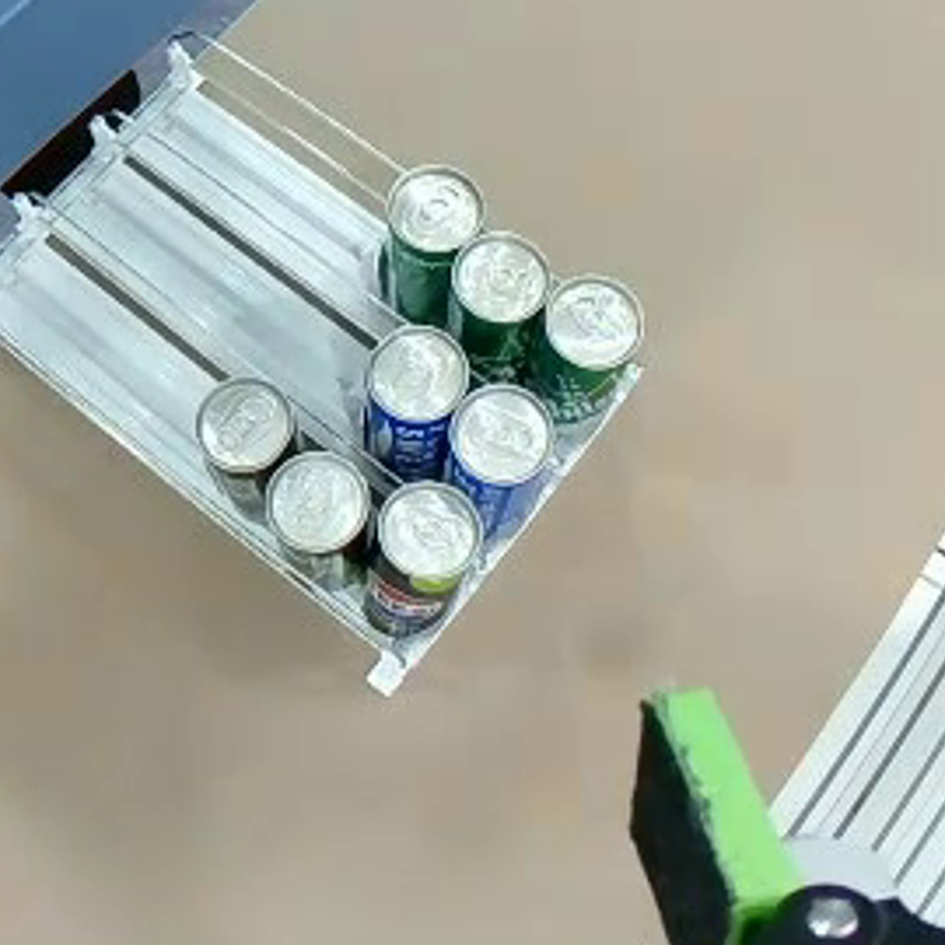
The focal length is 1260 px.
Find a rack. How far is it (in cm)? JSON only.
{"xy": [204, 253], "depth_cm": 80.8}
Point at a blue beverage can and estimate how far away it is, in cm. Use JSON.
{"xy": [498, 435], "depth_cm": 61.0}
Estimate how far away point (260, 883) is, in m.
0.665
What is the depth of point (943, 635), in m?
0.824
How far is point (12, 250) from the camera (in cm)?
81.4
